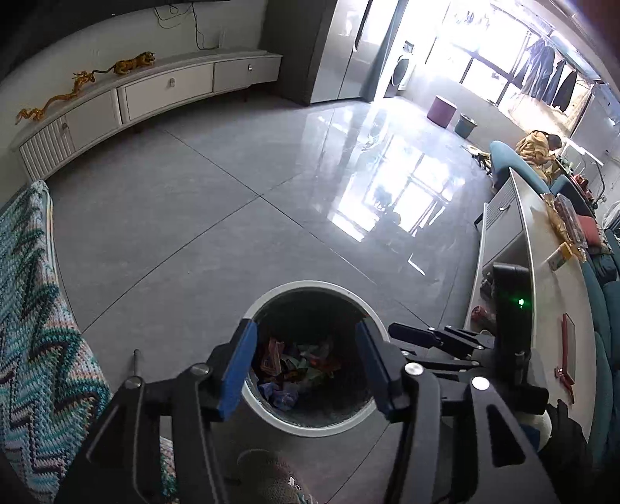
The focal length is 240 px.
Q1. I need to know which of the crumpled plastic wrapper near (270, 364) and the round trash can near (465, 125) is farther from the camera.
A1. The round trash can, by depth.

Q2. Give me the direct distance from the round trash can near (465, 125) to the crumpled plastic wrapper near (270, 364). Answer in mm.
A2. Best guess: 3457 millimeters.

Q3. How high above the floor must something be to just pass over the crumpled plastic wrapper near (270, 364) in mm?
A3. It reaches 126 millimeters.

